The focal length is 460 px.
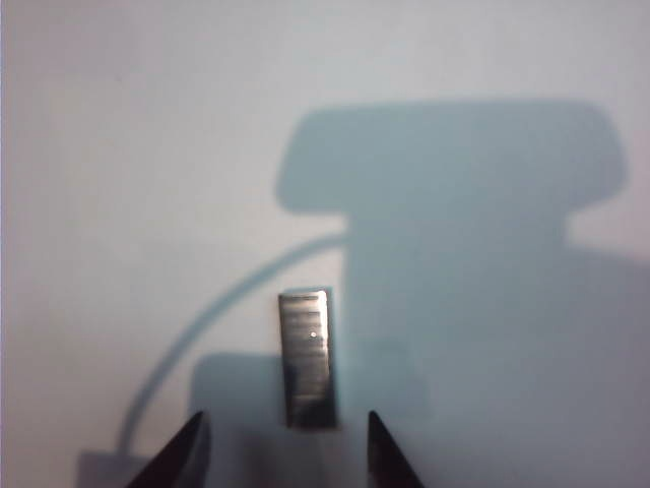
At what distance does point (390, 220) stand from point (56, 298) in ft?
0.325

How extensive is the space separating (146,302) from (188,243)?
21 millimetres

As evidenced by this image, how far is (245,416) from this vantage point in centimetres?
12.6

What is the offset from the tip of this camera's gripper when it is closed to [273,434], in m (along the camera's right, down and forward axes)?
(-0.006, 0.014, 0.029)

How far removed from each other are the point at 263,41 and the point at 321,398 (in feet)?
0.315

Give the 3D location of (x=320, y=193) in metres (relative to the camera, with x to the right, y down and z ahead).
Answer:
(-0.003, -0.013, 0.123)

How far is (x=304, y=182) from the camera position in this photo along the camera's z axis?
0.123 meters

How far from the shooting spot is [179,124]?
0.424 ft

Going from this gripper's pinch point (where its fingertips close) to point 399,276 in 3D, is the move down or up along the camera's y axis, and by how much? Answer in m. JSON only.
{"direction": "up", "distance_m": 0.028}

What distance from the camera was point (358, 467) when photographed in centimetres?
12.1

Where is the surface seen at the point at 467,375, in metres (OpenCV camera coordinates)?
(0.034, 0.034, 0.117)

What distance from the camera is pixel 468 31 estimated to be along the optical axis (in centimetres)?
11.7

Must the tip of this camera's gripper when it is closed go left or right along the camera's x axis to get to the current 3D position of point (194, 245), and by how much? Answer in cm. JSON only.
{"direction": "left", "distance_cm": 2.9}

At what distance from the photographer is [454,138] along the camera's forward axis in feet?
0.385

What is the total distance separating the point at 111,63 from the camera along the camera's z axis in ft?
0.436

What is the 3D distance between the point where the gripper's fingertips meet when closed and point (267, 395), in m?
0.031

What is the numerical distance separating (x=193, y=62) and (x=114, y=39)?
0.084ft

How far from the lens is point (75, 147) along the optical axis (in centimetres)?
13.4

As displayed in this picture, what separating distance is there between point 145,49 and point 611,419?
0.155 m

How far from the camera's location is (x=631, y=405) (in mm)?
111

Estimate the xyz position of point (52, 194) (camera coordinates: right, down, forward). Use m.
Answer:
(-0.081, -0.014, 0.136)
